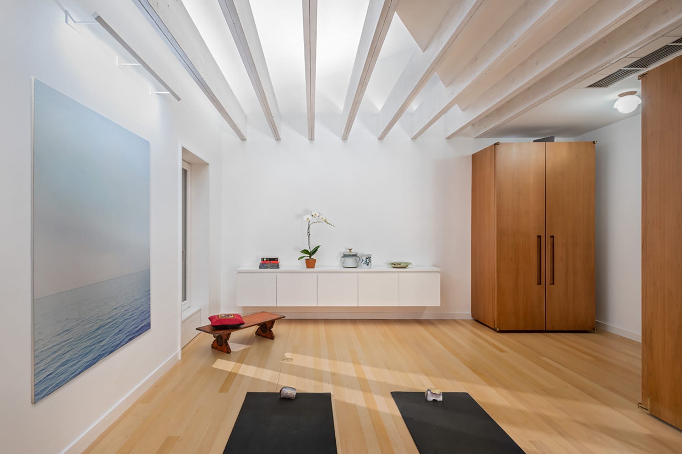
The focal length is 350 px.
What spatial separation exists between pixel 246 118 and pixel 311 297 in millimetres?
2637

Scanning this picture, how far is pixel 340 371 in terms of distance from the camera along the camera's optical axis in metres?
3.11

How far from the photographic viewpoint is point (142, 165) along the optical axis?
2.66 meters

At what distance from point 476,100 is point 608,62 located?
136cm

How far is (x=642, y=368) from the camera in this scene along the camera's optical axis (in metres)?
2.49

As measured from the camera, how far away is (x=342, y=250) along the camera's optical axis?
508 cm

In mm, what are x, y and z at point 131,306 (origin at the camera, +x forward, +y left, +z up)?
(2510, 1482, -562)

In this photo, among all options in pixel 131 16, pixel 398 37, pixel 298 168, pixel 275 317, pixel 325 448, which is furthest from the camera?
pixel 298 168

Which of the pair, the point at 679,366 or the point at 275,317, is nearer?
the point at 679,366

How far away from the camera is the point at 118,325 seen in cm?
234

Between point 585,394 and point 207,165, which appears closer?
point 585,394

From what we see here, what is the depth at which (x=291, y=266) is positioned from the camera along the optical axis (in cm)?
504

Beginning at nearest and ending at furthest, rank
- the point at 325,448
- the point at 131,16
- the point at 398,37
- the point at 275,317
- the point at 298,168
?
the point at 325,448 < the point at 131,16 < the point at 398,37 < the point at 275,317 < the point at 298,168

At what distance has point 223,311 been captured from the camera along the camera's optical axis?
495 centimetres

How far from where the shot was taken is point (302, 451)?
1977 mm

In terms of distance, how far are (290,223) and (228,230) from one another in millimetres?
870

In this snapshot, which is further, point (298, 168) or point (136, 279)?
point (298, 168)

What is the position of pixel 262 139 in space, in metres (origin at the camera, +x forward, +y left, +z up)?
(5.05, 1.11, 1.25)

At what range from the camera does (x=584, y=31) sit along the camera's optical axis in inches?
93.5

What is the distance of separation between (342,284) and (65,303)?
3.22 meters

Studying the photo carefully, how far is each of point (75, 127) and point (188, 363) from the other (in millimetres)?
2299

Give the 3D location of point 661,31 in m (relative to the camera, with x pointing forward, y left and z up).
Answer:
(2.31, -2.09, 1.28)

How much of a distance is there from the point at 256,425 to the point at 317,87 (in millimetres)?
3954
